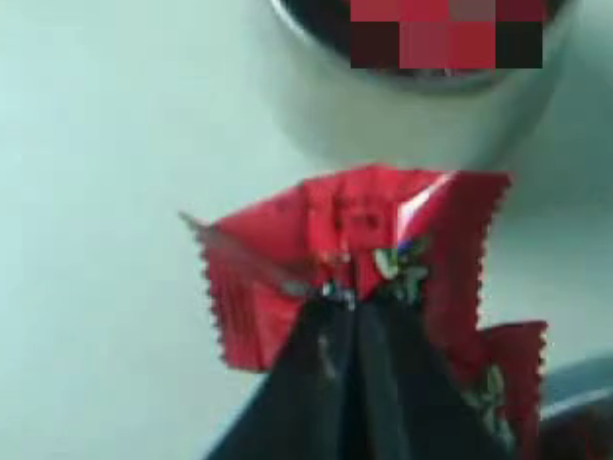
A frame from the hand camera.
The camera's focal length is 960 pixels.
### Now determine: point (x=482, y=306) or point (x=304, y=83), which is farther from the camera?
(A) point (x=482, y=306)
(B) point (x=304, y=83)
A

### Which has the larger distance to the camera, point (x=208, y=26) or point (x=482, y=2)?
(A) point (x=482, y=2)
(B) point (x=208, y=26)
B

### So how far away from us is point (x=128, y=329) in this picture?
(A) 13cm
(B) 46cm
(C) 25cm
C

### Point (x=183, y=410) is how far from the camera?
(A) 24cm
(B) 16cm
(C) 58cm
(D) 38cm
A

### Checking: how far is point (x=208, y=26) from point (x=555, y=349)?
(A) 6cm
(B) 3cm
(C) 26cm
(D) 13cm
D

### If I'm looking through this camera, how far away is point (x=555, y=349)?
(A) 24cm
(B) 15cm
A

